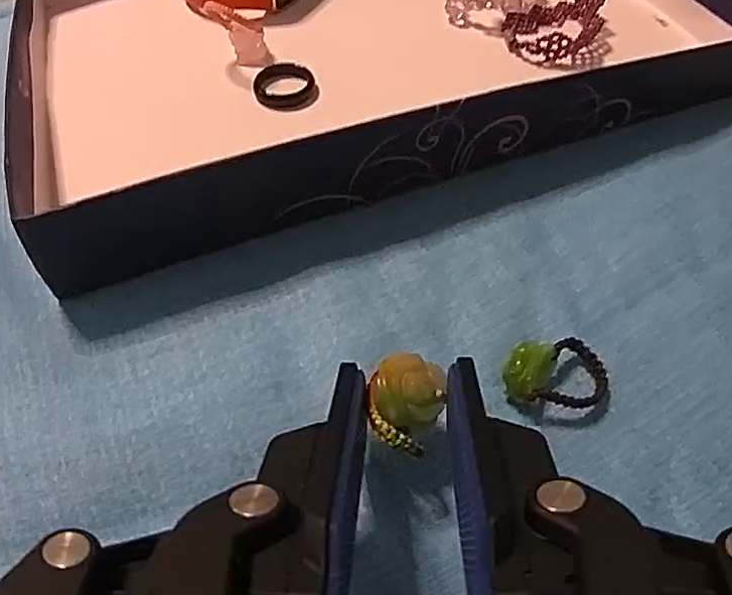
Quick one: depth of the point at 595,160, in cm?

19.8 centimetres

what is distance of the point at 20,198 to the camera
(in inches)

5.6 inches

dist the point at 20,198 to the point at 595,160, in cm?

17.9 centimetres

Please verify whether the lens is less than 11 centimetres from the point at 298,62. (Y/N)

N

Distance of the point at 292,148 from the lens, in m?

0.152 metres

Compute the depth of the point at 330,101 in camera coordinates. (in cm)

21.0 centimetres

